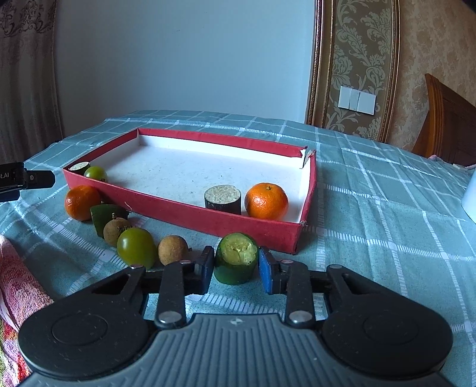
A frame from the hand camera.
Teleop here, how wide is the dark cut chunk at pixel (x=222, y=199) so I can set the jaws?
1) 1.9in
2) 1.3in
2)

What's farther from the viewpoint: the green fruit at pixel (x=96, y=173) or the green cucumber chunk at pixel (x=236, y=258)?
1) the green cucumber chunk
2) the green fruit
2)

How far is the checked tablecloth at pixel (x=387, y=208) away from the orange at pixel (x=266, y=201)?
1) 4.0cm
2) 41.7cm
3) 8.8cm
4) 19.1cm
4)

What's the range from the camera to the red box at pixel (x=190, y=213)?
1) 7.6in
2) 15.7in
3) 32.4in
1)

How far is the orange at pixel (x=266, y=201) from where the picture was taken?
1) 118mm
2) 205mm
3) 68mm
2)

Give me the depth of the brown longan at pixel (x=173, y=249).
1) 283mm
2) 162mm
2)

